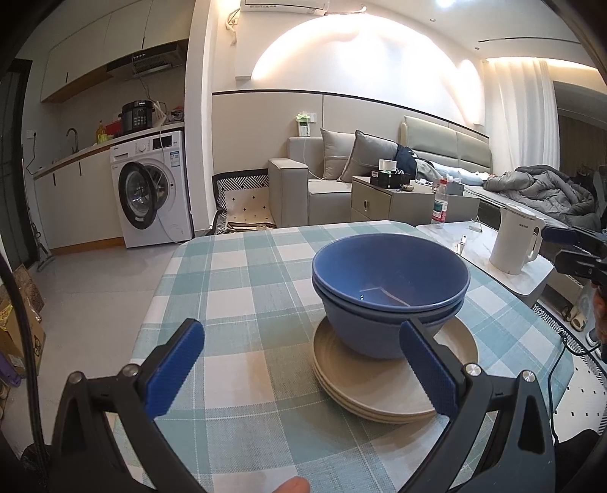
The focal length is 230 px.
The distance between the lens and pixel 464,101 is 2.15 m.
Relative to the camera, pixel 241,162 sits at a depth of 1.99 m.
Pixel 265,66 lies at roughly 1.63 m from the camera.
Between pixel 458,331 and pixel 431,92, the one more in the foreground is pixel 458,331.
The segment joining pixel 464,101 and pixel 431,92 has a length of 0.72 m.
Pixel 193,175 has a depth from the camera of 1.46 m.
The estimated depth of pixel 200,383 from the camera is 0.21 m.
